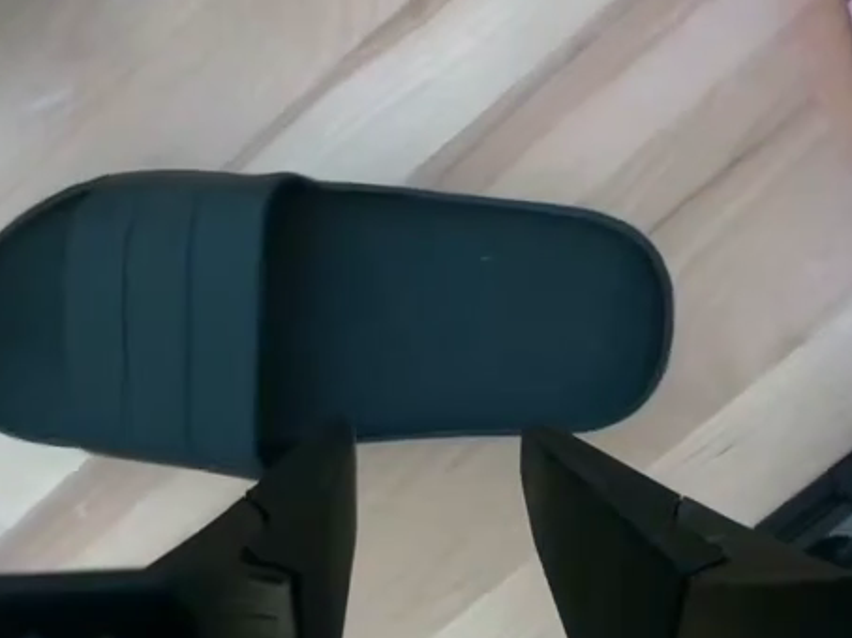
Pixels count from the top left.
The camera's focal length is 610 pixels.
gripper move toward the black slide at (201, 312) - left: 6.1 cm, up: 0.3 cm, forward: 6.5 cm
